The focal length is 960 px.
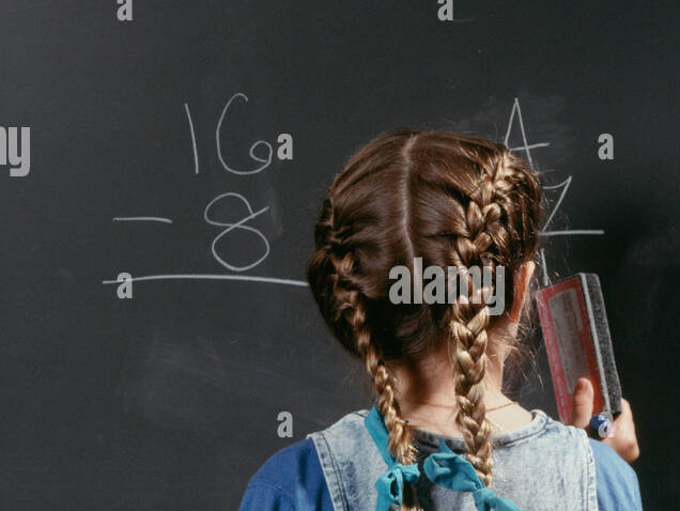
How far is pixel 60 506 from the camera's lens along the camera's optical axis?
4.14 feet

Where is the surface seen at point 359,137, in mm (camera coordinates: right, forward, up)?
(28, 1266, 152)

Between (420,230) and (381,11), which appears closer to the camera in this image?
(420,230)

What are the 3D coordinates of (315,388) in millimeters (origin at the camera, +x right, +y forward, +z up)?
(-30, 1252, -174)

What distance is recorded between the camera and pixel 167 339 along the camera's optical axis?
49.8 inches

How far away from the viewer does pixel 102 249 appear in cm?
128

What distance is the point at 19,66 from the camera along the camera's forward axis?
1.31 meters

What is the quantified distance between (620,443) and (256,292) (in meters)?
0.50

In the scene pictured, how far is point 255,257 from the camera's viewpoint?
1267mm

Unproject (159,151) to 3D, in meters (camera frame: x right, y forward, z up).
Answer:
(-0.23, 1.28, 0.13)

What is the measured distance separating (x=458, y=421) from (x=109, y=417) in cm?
59

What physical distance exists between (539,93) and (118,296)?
0.61m

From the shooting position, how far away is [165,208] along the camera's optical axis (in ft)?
4.19

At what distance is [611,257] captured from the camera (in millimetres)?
1232

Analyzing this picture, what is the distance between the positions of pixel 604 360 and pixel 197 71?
64 centimetres

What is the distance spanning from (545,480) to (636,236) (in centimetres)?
50

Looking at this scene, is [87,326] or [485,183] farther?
[87,326]

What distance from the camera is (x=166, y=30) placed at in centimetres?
129

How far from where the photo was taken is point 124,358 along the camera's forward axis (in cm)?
127

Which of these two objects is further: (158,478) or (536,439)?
(158,478)

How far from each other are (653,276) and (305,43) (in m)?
0.55
